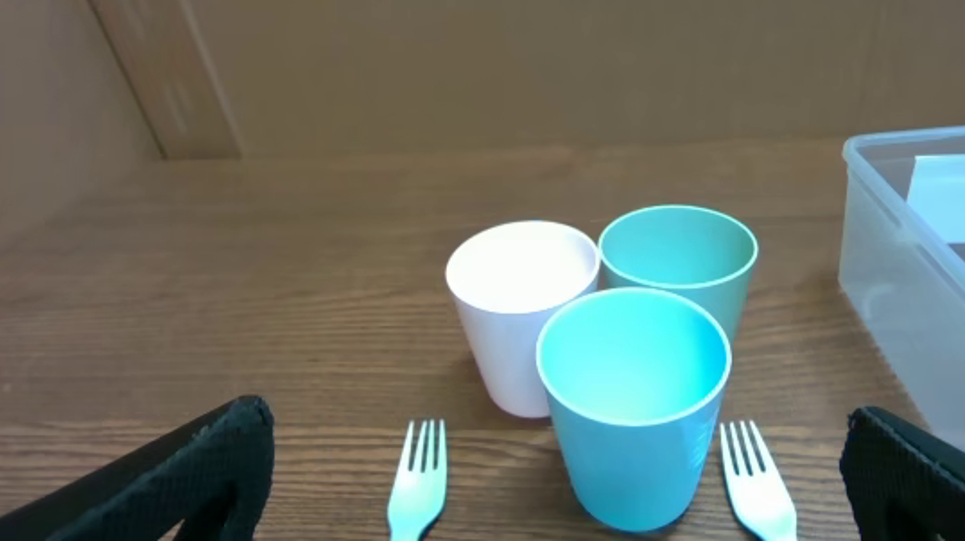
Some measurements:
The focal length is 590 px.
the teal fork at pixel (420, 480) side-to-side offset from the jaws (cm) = 7 left
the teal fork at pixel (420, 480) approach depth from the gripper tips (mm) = 121
